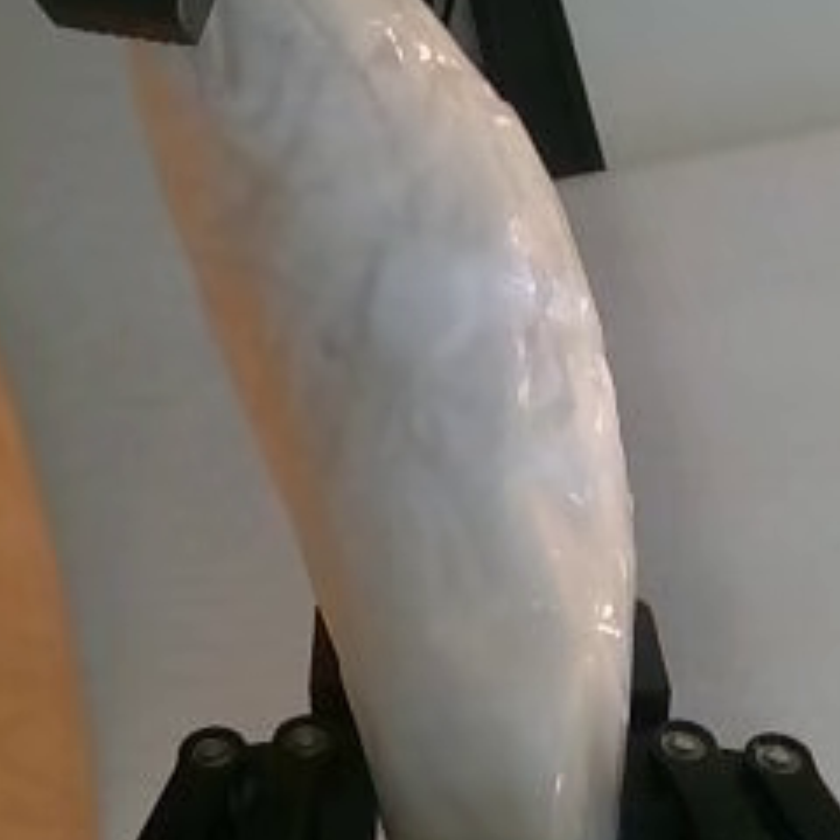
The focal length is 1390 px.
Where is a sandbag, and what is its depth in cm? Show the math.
Position in the image: (446, 379)
Endpoints: (264, 444), (599, 329)
Size in pixels = √((599 − 264)² + (444 − 329)²) = 354 px
Physical size ≈ 4.0 cm
Distance = focal length × physical size / size in pixels = 1390 × 4.0 / 354 = 15.7 cm
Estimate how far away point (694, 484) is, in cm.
65.2
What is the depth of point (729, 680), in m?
0.602
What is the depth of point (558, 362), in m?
0.154
